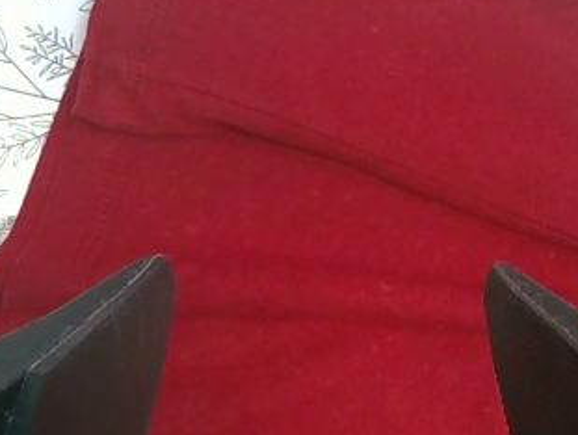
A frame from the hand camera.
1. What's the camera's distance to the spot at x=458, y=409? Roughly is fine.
278 millimeters
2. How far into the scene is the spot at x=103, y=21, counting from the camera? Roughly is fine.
254 millimeters
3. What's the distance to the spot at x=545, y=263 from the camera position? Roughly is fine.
281 millimeters
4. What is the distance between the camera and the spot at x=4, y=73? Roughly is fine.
259 millimeters
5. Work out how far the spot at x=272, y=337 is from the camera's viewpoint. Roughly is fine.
268 millimeters
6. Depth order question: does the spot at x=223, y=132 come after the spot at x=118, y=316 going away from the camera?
yes
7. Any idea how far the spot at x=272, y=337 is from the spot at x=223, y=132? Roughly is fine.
76 millimeters
